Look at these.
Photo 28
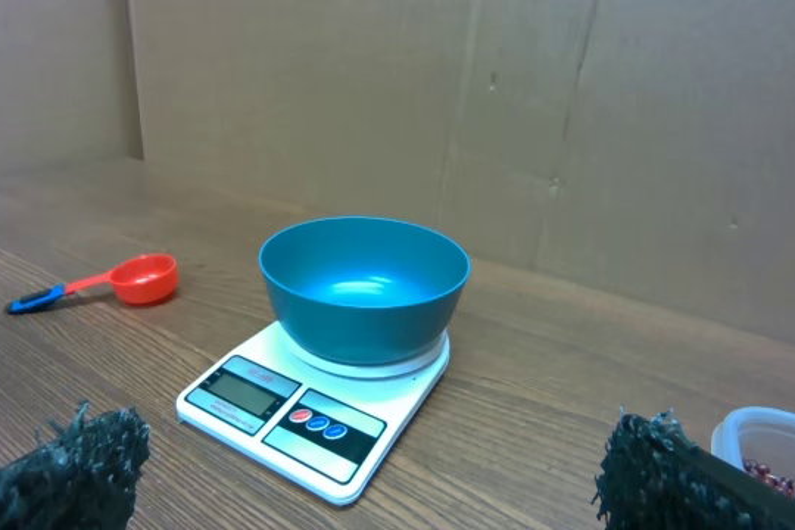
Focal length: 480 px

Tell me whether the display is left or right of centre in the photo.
left
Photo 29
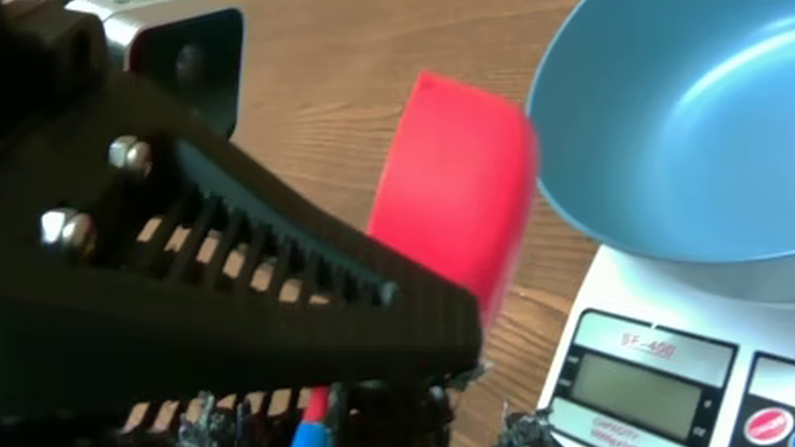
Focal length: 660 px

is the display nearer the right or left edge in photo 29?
right
